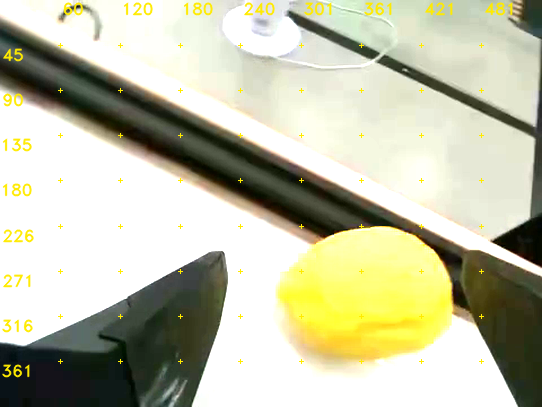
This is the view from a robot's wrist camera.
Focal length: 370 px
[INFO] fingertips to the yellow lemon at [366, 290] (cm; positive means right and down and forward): 1, 2, 2
